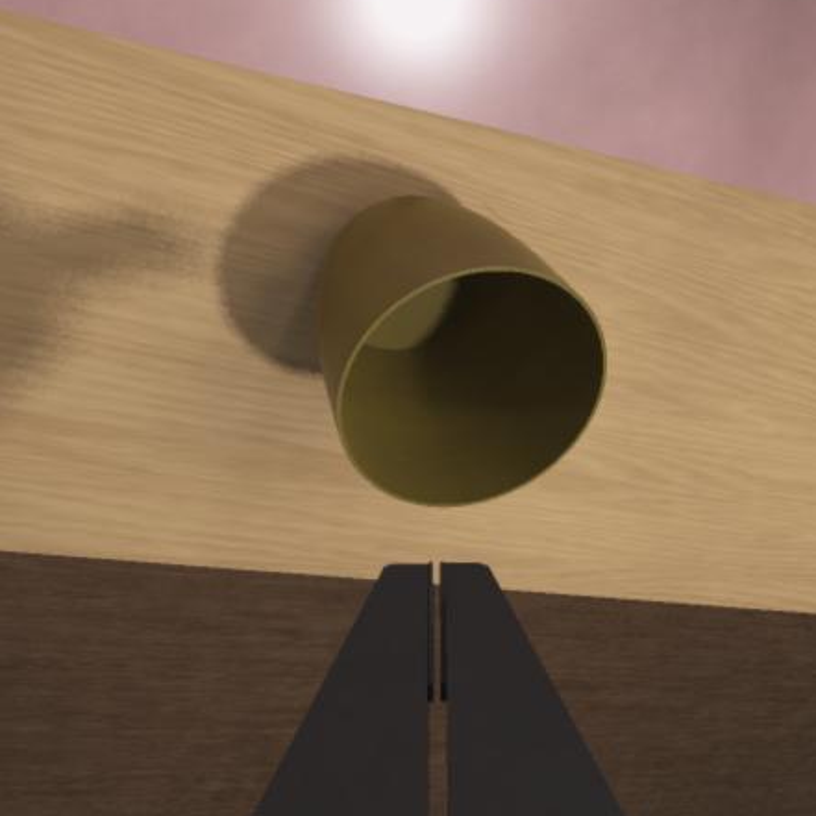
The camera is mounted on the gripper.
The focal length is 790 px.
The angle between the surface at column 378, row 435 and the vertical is 3 degrees.
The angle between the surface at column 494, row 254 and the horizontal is 89 degrees.
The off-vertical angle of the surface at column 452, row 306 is 90 degrees.
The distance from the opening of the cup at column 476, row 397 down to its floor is 71 millimeters.
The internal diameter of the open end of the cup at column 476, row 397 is 68 millimeters.
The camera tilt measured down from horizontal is 53 degrees.
